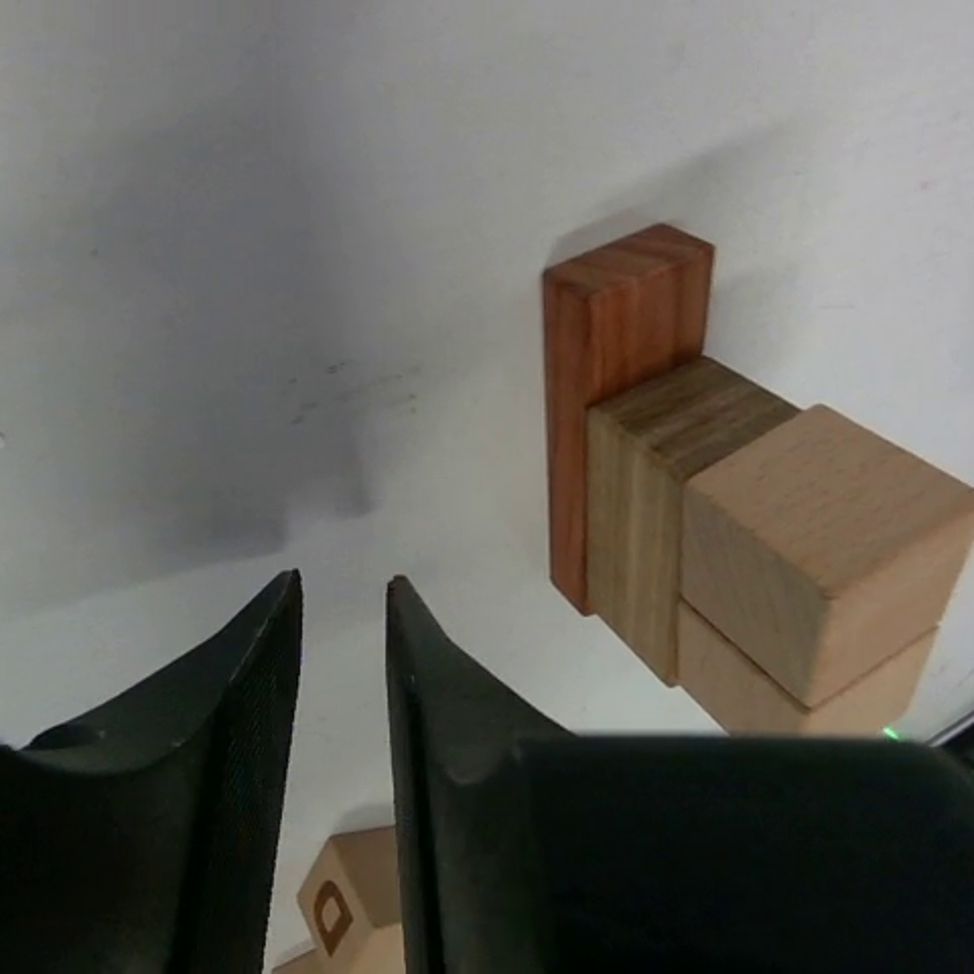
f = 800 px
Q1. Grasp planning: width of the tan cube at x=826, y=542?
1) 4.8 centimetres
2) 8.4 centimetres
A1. 1)

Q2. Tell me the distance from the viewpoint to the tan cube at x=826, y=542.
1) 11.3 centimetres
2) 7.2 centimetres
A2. 1)

